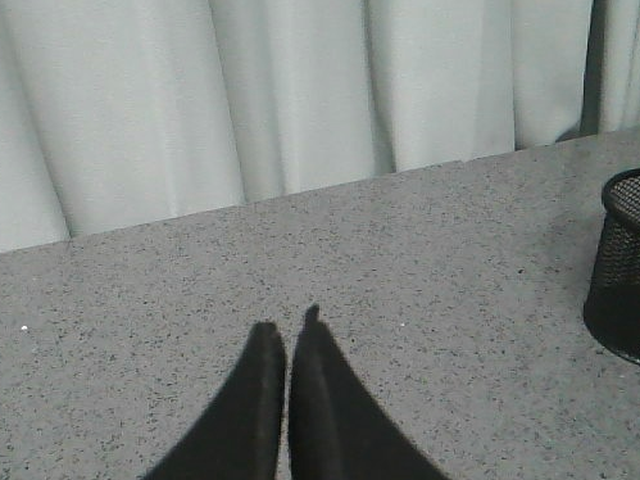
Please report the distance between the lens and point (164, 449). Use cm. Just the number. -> 36.8
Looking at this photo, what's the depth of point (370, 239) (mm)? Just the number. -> 530
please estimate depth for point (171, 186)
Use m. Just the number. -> 0.547
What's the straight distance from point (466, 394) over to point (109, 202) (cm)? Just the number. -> 34.6
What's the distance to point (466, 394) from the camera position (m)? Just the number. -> 0.396
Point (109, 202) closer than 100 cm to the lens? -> yes
